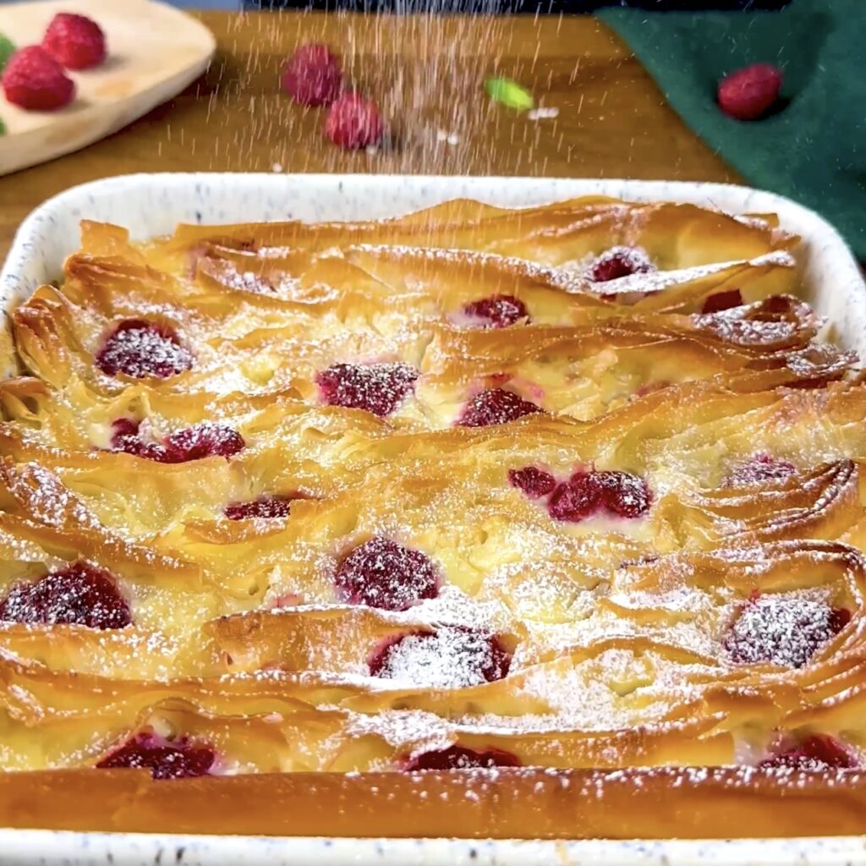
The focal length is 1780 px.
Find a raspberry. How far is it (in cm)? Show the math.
Location: (442, 658)
Edges: (369, 660), (510, 656)
Size in pixels = sqrt((510 - 369)**2 + (660 - 656)**2) = 141 px
True size ~ 2.9 cm
Distance from the camera = focal length * true size / size in pixels = 1780 * 2.9 / 141 = 36.6 cm
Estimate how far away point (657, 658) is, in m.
0.37
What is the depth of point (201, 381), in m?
0.42
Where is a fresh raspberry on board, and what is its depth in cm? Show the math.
Location: (750, 91)
Edges: (721, 109), (781, 72)
Size in pixels = sqrt((781 - 721)**2 + (109 - 72)**2) = 70 px
True size ~ 2.2 cm
Distance from the camera = focal length * true size / size in pixels = 1780 * 2.2 / 70 = 55.9 cm
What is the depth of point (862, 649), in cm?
36.2
